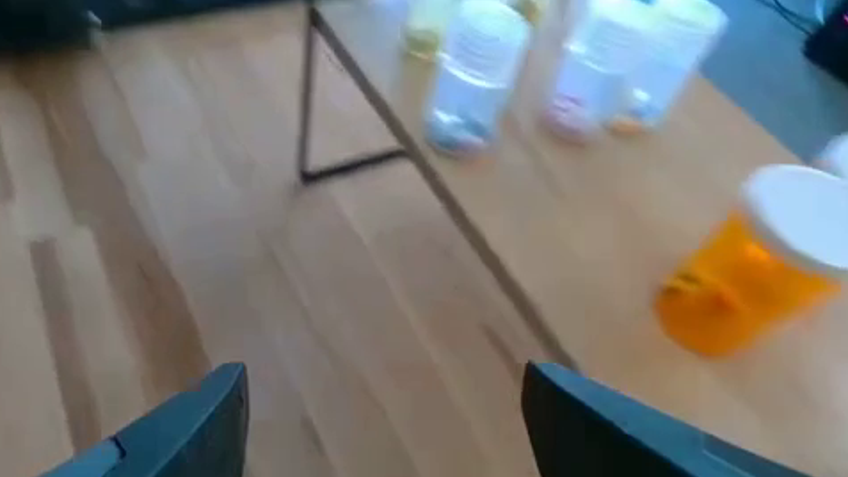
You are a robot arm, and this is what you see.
Looking down the gripper's axis, how far ahead of the tips is the white cap at pixel (820, 225)? [m]

0.089 m

The bottle at pixel (489, 34) is to the right of the end effector, true? Write 1 for yes and 0 for no.

1

How far does the white cap at pixel (820, 225) sit to either side of the jaws? [m]

0.149 m to the right

how far ahead along the gripper direction is the bottle at pixel (489, 34)
[m]

0.161 m

